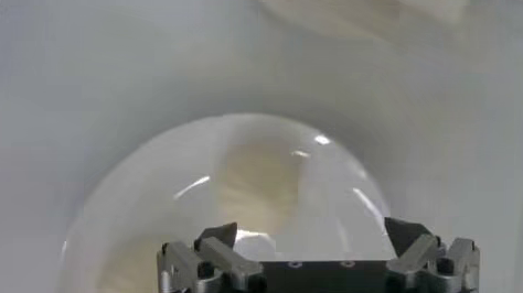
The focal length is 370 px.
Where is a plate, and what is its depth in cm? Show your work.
Pixel: (138, 221)
Edge pixels: (60, 275), (360, 164)
Apparent span = √((360 − 60)² + (275 − 164)²) = 320 px
Actual span ≈ 27.7 cm
Depth = focal length × actual span / apparent span = 370 × 27.7 / 320 = 32.0 cm
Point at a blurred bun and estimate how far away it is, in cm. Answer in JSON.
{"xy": [262, 180], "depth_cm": 35.1}
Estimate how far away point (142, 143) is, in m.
0.327
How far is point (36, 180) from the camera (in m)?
0.301
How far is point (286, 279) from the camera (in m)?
0.154
